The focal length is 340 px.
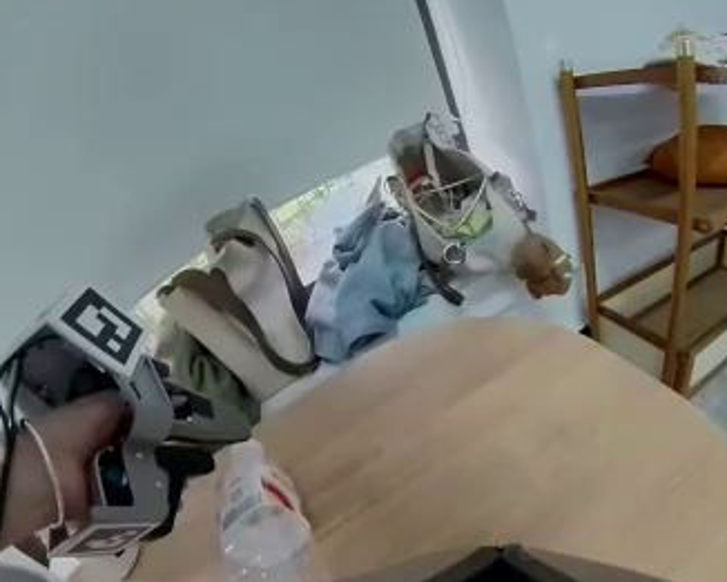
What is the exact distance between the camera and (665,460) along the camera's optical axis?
0.14 m

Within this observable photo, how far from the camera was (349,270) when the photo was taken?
0.57 metres

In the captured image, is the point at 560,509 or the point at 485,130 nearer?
the point at 560,509

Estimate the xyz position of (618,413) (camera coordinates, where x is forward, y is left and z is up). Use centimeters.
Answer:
(18.6, -18.3, -8.4)

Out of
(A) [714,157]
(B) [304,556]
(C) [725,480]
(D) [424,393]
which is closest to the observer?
(C) [725,480]

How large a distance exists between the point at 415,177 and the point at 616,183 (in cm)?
41.4

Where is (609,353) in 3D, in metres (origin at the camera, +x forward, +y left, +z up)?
(0.237, -0.211, -0.046)

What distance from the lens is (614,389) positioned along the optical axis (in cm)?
20.5

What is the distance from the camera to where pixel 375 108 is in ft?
2.26

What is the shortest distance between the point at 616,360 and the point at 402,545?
0.23 meters

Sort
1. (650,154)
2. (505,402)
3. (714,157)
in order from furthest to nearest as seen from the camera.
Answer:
(650,154), (714,157), (505,402)

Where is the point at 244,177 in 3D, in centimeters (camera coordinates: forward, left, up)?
(67.2, 22.3, 21.0)

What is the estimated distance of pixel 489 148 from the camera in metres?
0.70

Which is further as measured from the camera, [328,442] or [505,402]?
[328,442]

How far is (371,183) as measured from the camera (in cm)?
72.2

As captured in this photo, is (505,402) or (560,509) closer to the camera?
(560,509)

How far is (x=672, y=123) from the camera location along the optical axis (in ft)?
1.99

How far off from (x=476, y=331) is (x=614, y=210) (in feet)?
1.95

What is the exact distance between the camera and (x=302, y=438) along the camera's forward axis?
0.35 meters

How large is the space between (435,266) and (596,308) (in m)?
0.40

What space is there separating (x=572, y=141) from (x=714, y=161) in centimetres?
30.8

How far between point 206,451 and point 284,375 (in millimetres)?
314

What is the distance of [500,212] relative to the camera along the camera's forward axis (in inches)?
18.86
